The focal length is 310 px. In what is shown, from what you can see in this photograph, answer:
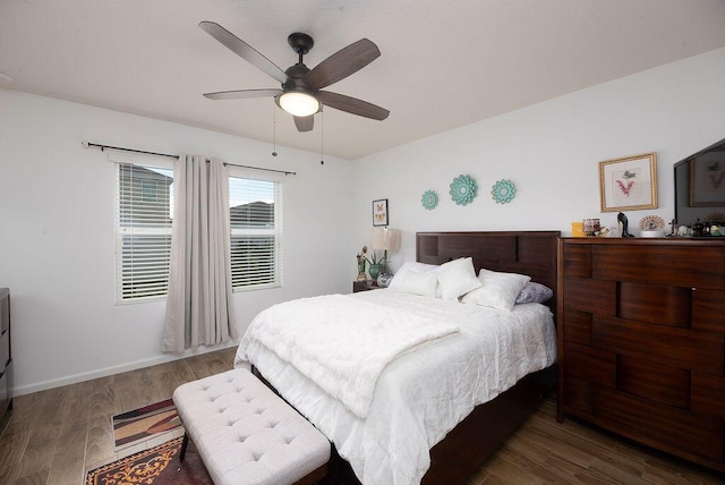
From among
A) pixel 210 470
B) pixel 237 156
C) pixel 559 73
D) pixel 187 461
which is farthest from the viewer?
pixel 237 156

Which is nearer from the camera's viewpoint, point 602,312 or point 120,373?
point 602,312

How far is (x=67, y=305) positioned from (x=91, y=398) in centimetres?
89

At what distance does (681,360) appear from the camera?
70.3 inches

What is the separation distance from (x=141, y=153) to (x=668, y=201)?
4.66 meters

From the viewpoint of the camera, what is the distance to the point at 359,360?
4.96 feet

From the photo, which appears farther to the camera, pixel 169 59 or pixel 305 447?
pixel 169 59

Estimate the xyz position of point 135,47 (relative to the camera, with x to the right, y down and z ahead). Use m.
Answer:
(-1.49, -1.28, 2.02)

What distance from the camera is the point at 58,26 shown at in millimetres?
1822

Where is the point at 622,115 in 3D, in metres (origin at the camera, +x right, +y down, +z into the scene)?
(2.07, -1.02, 2.45)

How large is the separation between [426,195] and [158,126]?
3.14m

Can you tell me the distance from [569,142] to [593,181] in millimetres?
417

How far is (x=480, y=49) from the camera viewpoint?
2.04 metres

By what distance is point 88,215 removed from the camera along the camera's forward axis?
297cm

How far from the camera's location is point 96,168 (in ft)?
9.84

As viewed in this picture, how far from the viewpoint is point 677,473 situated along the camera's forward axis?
1785mm

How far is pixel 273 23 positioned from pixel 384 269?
127 inches

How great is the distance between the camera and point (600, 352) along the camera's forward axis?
2086mm

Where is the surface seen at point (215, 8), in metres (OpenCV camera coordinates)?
(-0.80, -1.28, 1.68)

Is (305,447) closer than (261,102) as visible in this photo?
Yes

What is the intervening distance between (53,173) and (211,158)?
4.46ft

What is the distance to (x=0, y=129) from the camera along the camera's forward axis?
8.52ft

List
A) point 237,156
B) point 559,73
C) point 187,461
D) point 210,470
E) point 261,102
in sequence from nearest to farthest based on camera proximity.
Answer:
1. point 210,470
2. point 187,461
3. point 559,73
4. point 261,102
5. point 237,156
